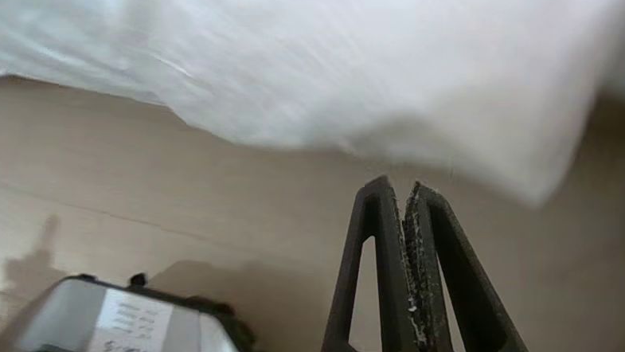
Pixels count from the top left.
Prompt: Quick one: depth of pixel (6, 115)? In cm, please.
Response: 115.1 centimeters

Prompt: Quick one: depth of pixel (207, 248)? In cm, please.
Response: 94.3 centimeters

Prompt: Quick one: depth of pixel (89, 311)? In cm, please.
Response: 68.2 centimeters

